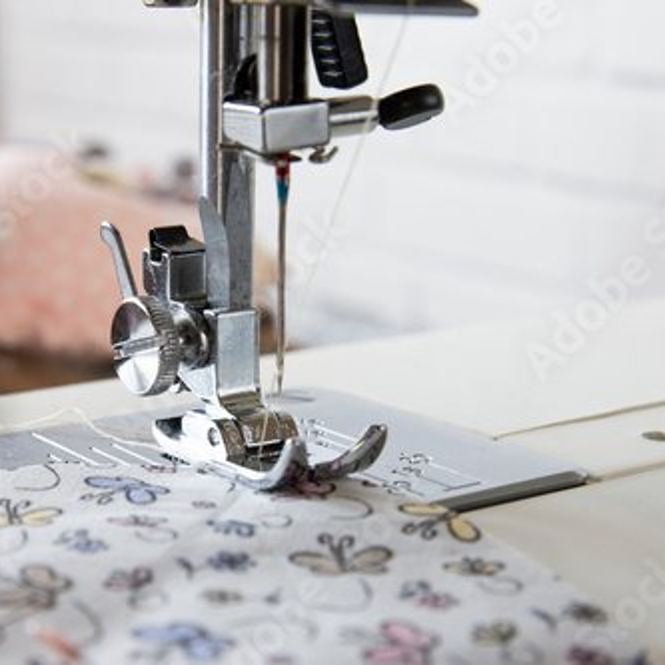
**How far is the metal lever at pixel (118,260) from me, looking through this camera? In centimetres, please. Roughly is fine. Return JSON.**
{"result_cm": 27}

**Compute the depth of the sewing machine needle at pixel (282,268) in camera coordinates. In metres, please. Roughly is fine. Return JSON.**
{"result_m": 0.25}

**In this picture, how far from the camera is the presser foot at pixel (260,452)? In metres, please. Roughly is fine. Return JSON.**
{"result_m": 0.26}

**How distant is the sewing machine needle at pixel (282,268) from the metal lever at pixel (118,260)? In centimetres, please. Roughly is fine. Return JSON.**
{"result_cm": 3}

